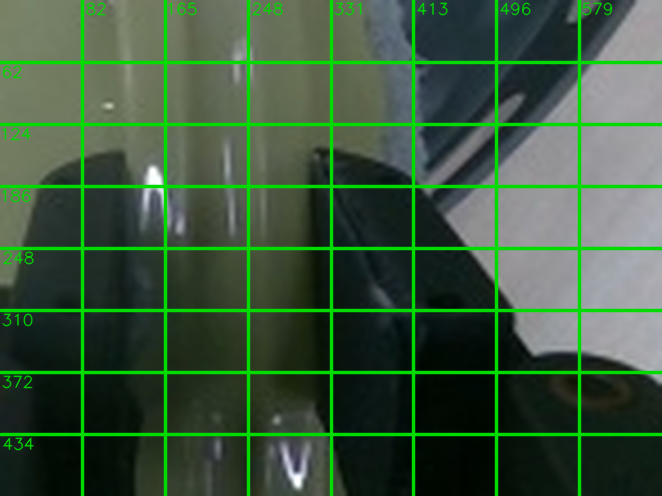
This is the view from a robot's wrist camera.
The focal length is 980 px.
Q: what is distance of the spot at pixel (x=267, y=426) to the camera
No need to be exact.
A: 102 millimetres or so.
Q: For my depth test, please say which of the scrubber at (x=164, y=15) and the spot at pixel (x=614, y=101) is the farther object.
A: Looks like the spot at pixel (x=614, y=101).
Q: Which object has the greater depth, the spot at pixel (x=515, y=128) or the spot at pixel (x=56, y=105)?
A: It's the spot at pixel (x=515, y=128).
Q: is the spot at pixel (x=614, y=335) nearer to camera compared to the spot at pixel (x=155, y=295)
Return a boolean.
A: False
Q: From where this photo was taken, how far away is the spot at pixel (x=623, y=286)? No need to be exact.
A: Maybe 267 millimetres.
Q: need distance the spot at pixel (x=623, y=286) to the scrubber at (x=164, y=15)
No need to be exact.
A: About 191 millimetres apart.
